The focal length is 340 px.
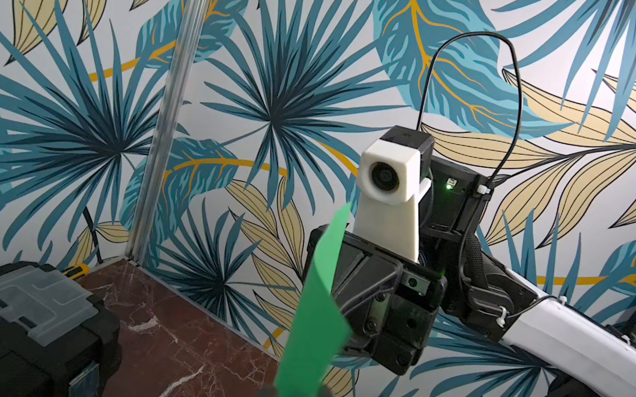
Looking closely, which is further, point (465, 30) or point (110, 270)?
point (110, 270)

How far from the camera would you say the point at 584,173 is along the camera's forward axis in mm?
630

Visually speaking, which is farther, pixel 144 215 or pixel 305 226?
pixel 144 215

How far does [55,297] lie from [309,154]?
20.04 inches

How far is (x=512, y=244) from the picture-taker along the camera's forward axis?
2.221 ft

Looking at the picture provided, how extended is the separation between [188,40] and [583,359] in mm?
855

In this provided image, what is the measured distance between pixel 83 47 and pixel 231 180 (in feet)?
1.24

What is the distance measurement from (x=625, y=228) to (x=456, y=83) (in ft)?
1.22

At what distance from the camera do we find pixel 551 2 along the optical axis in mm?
599

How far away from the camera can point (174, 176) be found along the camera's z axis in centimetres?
85.6

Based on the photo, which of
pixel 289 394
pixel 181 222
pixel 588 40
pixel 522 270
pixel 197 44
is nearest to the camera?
pixel 289 394

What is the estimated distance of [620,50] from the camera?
589 mm

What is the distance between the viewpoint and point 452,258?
31.6cm

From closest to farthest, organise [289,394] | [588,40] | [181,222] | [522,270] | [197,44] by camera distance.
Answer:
1. [289,394]
2. [588,40]
3. [522,270]
4. [197,44]
5. [181,222]

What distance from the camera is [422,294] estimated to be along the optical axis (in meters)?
0.24

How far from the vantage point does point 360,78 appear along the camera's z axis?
697mm

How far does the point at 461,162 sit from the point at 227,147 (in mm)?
508

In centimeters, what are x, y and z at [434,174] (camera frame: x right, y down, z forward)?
(9.5, -1.8, 29.0)

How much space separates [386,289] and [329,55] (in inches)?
23.13

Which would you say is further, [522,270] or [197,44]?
[197,44]

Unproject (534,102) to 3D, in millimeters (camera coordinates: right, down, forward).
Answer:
(374, -155, 629)

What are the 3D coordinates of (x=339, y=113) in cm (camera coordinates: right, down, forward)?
(4.2, -16.6, 71.9)

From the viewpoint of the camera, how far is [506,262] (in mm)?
684
